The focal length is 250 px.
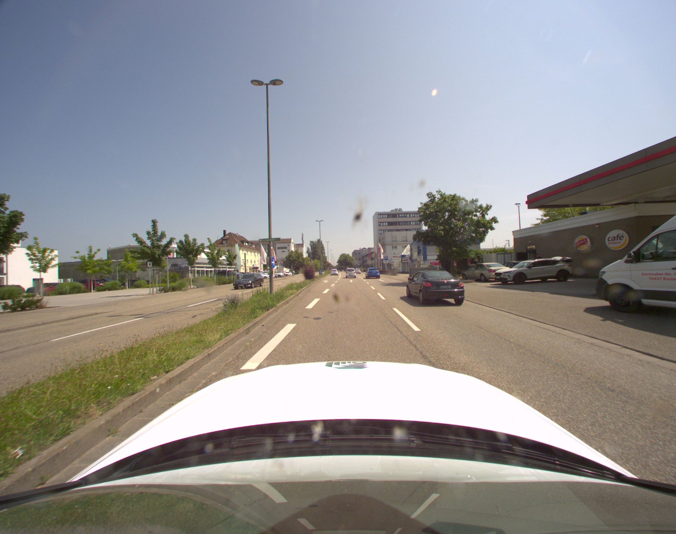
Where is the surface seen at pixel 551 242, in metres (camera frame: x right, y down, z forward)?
(17.58, -1.88, 21.28)

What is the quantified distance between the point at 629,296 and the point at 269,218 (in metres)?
12.4

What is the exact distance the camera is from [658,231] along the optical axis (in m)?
6.11

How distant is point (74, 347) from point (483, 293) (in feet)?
51.3

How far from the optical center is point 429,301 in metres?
9.23

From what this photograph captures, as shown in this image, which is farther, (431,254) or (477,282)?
(431,254)

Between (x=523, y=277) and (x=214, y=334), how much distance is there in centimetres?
1765

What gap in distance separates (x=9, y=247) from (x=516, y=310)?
2070cm

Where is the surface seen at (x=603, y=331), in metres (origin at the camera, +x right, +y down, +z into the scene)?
(5.78, 1.44, 5.60)

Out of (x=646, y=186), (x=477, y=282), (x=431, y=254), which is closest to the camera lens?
(x=646, y=186)

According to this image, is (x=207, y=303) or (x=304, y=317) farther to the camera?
(x=207, y=303)

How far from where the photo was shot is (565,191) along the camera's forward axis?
13867mm

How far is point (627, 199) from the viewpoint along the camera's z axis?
15.0m

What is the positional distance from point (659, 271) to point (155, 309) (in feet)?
60.7

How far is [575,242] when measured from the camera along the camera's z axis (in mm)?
19064

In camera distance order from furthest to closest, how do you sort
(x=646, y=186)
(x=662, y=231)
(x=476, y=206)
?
(x=476, y=206) → (x=646, y=186) → (x=662, y=231)

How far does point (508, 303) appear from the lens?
387 inches

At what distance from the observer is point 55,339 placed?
281 inches

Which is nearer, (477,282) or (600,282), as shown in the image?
(600,282)

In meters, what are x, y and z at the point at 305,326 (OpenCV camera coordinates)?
(-1.04, 1.67, 7.03)

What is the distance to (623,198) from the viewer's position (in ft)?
48.9

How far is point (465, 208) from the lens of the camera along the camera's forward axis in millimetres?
21806

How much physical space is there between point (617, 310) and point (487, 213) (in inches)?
665
